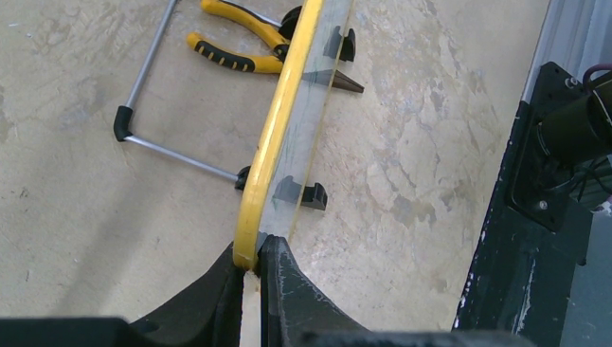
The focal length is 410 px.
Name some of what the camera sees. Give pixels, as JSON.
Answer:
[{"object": "wire stand", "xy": [123, 123]}]

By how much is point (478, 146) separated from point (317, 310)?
0.396m

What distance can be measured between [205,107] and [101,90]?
3.10 inches

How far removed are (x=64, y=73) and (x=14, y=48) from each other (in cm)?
3.8

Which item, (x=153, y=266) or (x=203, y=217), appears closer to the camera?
(x=153, y=266)

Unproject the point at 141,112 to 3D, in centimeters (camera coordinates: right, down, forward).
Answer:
(-12.7, -4.7, 30.7)

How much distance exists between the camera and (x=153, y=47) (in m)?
0.324

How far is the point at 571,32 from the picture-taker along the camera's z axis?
0.539m

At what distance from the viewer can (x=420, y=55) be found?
17.08 inches

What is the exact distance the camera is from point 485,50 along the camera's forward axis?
1.557 feet

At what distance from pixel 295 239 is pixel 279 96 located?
232 millimetres

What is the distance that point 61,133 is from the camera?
0.281 meters

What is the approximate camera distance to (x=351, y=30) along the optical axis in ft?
1.310

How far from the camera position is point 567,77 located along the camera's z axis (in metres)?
0.500

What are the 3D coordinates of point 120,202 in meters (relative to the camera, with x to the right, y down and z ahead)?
(-0.134, 0.021, 0.285)

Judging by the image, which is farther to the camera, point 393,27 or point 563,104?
point 563,104

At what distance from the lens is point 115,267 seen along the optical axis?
0.893 ft

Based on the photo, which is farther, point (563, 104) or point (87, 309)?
point (563, 104)
